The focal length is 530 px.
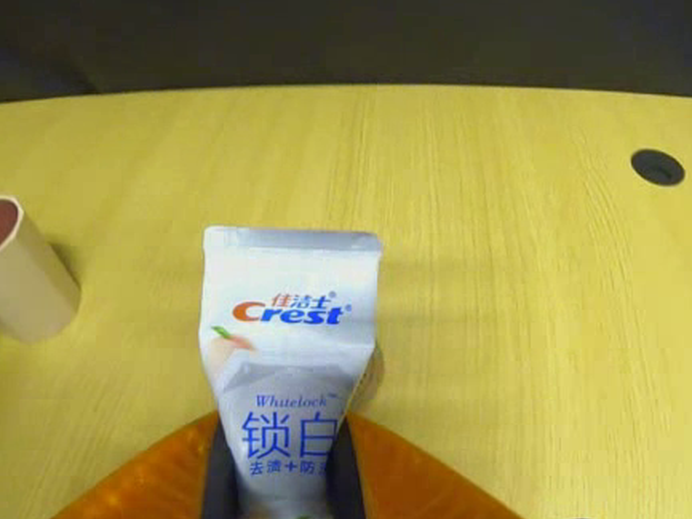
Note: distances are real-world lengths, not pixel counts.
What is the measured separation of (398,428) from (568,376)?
0.115m

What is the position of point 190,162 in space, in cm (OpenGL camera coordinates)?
(-15.3, 10.8, -48.6)

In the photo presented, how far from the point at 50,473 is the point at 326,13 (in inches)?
19.64

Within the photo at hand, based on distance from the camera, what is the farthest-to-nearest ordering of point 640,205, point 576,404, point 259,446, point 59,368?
point 640,205 > point 59,368 > point 576,404 > point 259,446

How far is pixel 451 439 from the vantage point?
28.8cm

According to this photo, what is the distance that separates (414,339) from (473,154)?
225 mm

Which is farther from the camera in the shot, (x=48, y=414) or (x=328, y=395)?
(x=48, y=414)

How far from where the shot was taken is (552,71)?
49.2 centimetres

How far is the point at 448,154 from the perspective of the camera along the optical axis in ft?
1.534

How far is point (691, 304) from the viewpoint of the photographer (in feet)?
1.086

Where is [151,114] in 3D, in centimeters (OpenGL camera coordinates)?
(-22.7, 19.1, -55.1)

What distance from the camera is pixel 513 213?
411 mm

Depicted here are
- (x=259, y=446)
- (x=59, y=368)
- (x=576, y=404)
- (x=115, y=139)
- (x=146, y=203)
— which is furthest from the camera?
(x=115, y=139)

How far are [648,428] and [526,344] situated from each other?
11.0 centimetres

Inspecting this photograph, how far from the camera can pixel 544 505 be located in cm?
25.0

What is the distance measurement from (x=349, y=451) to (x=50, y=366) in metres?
0.298

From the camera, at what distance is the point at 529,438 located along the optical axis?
282 millimetres

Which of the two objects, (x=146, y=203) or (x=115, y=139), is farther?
(x=115, y=139)

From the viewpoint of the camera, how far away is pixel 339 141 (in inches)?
19.43

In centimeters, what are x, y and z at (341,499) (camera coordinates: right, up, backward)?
(0.1, -6.1, -10.4)

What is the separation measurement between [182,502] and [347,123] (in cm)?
47.1

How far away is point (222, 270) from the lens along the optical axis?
4.60 inches

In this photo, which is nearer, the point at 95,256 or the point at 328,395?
the point at 328,395
